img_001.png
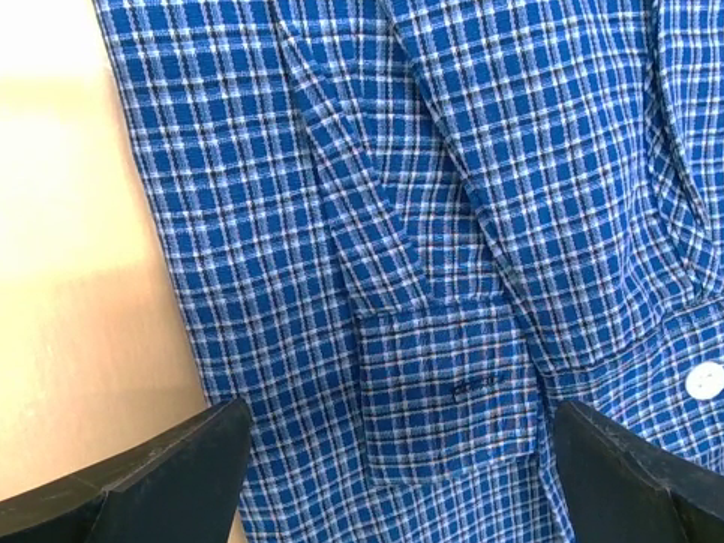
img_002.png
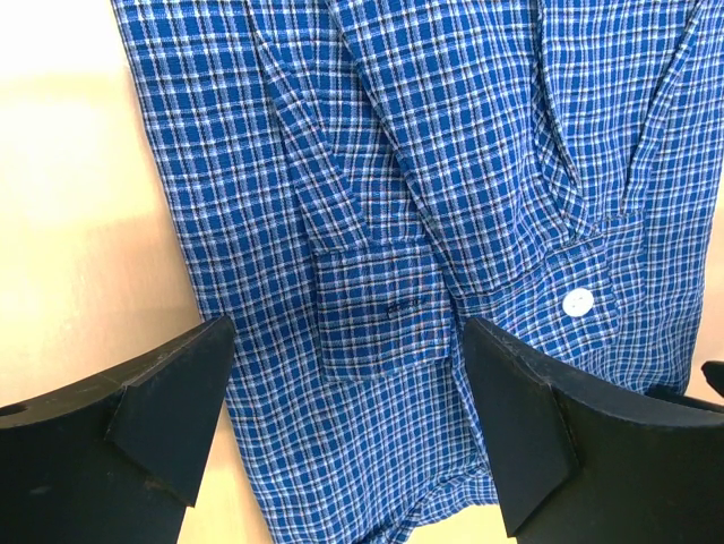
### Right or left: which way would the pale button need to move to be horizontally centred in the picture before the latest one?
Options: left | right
left

